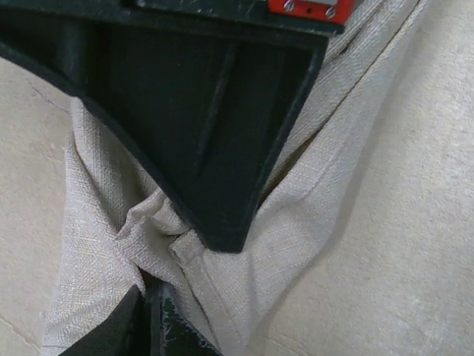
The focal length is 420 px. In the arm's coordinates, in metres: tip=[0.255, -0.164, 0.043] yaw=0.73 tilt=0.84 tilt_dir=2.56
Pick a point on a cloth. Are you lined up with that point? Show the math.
Cloth: at (129, 237)
Going straight down, the gripper lands at: (176, 278)
Error right in the picture: about -0.010 m
Error up in the picture: about 0.019 m
Picture right, in the arm's axes = (cos(yaw), sin(yaw)) = (cos(0.73), sin(0.73)) = (0.745, 0.667)
Picture up, in the arm's axes = (-sin(yaw), cos(yaw)) = (-0.667, 0.745)
Move = error right * picture right + error up * picture up = -0.010 * (0.745, 0.667) + 0.019 * (-0.667, 0.745) = (-0.020, 0.007) m
New position = tip + move = (0.255, -0.164) + (-0.020, 0.007) = (0.235, -0.157) m
Distance to move = sqrt((-0.020)^2 + 0.007^2) = 0.021 m
Lined up (within 0.02 m)? 0.021 >= 0.02, so no
